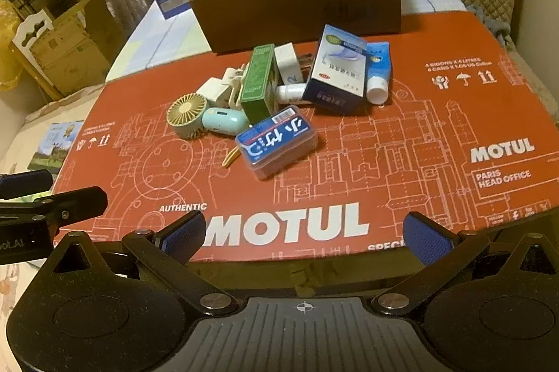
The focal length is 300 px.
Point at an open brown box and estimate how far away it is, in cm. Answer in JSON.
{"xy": [301, 11], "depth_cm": 45.4}
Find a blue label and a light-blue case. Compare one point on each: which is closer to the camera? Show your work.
Blue label: at (277, 141), depth ≈ 33.2 cm
Light-blue case: at (224, 121), depth ≈ 37.8 cm
Compare the depths: 33.2 < 37.8
Answer: blue label
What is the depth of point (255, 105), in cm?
35.7
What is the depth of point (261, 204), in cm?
32.4
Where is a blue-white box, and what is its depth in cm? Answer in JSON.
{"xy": [338, 68], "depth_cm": 35.9}
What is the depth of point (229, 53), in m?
0.531
